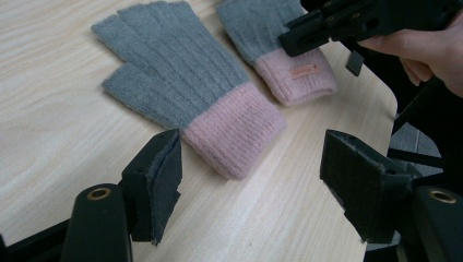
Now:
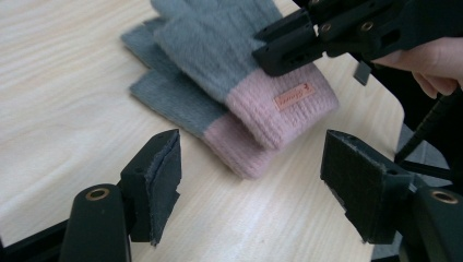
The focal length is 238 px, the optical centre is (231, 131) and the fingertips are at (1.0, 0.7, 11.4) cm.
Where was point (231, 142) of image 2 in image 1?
[214, 140]
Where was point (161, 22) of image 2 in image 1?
[137, 11]
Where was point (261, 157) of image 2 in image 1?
[247, 156]
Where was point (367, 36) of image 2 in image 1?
[356, 22]
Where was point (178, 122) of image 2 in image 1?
[157, 120]
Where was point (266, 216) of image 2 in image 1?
[254, 218]
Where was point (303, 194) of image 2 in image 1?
[292, 193]
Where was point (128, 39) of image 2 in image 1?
[100, 31]
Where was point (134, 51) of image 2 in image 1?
[108, 44]
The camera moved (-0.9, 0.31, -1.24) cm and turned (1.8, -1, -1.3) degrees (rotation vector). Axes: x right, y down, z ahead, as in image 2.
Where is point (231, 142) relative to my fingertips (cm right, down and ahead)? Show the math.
In image 1: (214, 140)
Lens distortion: small
With the camera's turn undone = (214, 140) rotated by (-1.8, 1, 1.3) degrees = (218, 147)
Parallax in x = 218 − 231 = -13 px
Pixels from centre = 218 − 231 = -13 px
Depth = (focal length × move right − pixels from centre × move ahead) / parallax = (238 × (-0.9) − (-13) × (-1.24)) / (-13) = (-214.2 − 16.12) / (-13) = -230.32 / (-13) = 17.7 cm
Right of the camera = (x − centre x) × depth / focal length = (231 − 231) × 17.7 / 238 = 0.0 cm
Down from the camera = (y − centre y) × depth / focal length = (142 − 131) × 17.7 / 238 = 0.8 cm
From the fingertips = (right, down, depth) − fingertips = (0.0, 0.8, 17.7) − (1.0, 0.7, 11.4) = (-1.0, 0.1, 6.3) cm
Is that point where the fingertips would close? no
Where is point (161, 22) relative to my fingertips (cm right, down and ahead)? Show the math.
In image 1: (137, 11)
Lens distortion: small
With the camera's turn undone = (137, 11) rotated by (-1.8, 1, 1.3) degrees = (146, 19)
Parallax in x = 146 − 161 = -15 px
Pixels from centre = 146 − 231 = -85 px
Depth = (focal length × move right − pixels from centre × move ahead) / parallax = (238 × (-0.9) − (-85) × (-1.24)) / (-15) = (-214.2 − 105.4) / (-15) = -319.6 / (-15) = 21.3 cm
Right of the camera = (x − centre x) × depth / focal length = (161 − 231) × 21.3 / 238 = -6.3 cm
Down from the camera = (y − centre y) × depth / focal length = (22 − 131) × 21.3 / 238 = -9.8 cm
From the fingertips = (right, down, depth) − fingertips = (-6.3, -9.8, 21.3) − (1.0, 0.7, 11.4) = (-7.3, -10.5, 9.9) cm
Is that point where the fingertips would close? no
